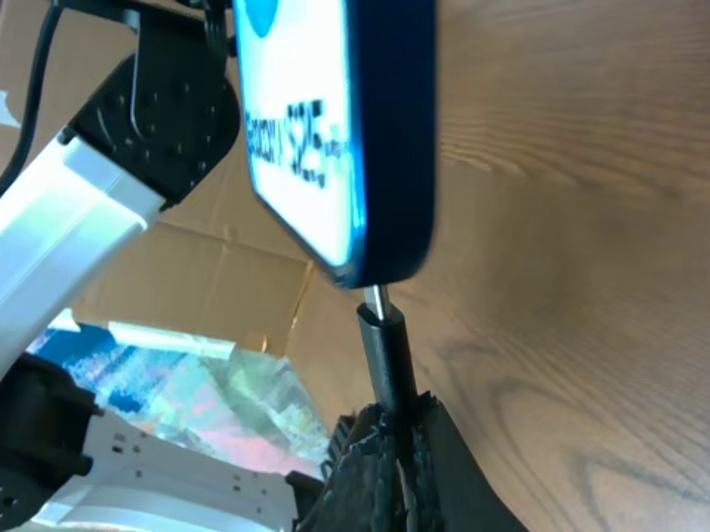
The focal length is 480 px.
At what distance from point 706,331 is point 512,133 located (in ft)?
1.024

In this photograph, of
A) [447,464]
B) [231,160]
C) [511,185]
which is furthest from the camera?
[231,160]

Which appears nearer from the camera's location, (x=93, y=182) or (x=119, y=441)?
(x=93, y=182)

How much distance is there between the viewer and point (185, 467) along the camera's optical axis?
0.394 metres

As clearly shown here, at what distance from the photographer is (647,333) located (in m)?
0.343

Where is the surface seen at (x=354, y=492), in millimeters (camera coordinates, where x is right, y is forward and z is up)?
(0, 63, -30)

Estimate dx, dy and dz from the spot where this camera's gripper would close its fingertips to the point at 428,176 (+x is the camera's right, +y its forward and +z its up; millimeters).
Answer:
(0, -54, 42)

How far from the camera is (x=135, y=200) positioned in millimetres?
235

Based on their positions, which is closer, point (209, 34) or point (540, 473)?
point (209, 34)

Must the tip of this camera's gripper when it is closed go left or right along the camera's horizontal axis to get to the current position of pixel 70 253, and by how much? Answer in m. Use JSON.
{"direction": "left", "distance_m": 0.144}

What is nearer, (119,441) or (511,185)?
(119,441)

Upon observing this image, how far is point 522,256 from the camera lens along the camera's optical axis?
480mm

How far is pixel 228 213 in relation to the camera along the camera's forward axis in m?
0.932

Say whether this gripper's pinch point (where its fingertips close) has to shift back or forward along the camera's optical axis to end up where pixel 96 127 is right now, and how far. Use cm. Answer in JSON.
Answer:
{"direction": "forward", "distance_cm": 12.4}

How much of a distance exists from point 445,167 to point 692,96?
0.326 metres

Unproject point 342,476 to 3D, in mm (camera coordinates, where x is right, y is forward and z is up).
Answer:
(-2, 67, -29)

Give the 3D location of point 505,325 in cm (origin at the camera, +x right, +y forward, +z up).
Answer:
(15.3, 47.7, -6.1)

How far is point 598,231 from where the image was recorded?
40.4 cm

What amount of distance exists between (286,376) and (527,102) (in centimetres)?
77.7

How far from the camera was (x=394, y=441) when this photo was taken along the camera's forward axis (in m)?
0.081

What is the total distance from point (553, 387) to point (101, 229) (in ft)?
1.182

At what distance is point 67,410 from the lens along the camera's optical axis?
34.4cm

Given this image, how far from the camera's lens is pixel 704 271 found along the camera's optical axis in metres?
0.316

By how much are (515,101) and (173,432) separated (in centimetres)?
92.8

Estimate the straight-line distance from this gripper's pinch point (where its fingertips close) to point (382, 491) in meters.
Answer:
0.029

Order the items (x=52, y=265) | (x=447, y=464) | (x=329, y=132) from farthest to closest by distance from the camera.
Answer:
(x=52, y=265) → (x=447, y=464) → (x=329, y=132)

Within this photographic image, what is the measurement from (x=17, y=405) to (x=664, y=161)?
0.492 m
